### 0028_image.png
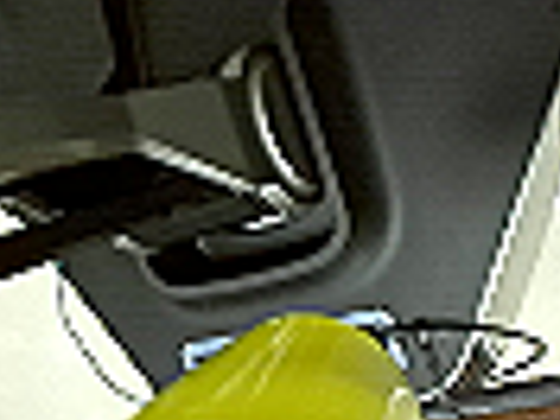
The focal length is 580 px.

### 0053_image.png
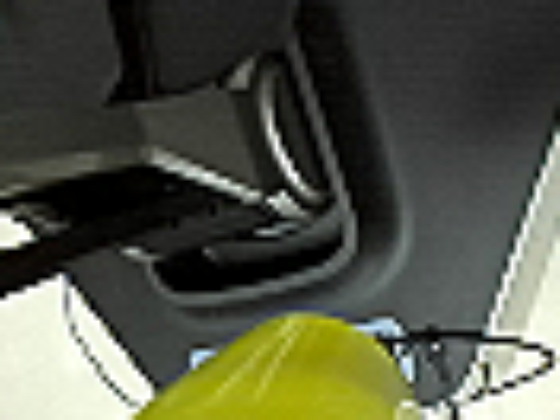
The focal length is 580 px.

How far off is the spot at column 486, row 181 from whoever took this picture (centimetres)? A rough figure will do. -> 40 cm
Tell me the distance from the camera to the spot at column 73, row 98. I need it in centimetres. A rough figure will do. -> 60 cm
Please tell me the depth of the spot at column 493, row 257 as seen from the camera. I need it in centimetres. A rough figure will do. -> 40 cm
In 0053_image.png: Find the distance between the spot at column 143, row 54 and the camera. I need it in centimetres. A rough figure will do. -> 59 cm
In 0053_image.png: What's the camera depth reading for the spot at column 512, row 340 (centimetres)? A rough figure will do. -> 42 cm
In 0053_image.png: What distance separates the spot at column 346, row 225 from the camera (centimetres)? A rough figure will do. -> 42 cm
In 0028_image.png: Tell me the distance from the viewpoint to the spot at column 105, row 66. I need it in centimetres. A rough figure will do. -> 58 cm
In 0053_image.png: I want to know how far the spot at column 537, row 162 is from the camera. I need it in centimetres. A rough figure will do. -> 38 cm
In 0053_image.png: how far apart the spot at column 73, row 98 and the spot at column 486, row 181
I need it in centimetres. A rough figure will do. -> 42 cm
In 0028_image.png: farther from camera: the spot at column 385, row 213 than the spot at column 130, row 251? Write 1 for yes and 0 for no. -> 0
